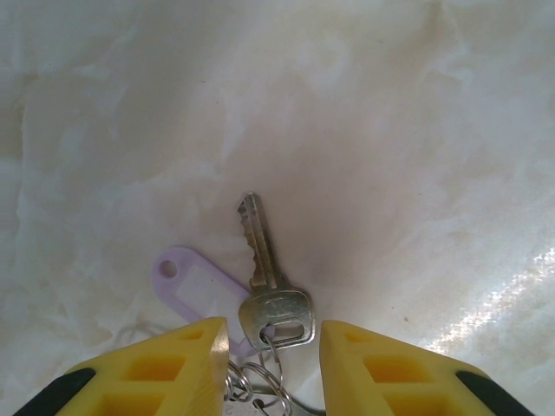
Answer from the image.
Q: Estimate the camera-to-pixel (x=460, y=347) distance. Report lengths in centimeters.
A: 10.5 centimetres.
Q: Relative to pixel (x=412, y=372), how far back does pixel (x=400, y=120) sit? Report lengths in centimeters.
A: 2.6 centimetres.
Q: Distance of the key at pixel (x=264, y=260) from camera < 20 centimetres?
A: Yep.
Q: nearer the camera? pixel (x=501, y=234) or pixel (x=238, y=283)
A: Pixel (x=501, y=234).
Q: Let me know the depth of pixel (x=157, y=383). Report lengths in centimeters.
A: 6.0 centimetres.
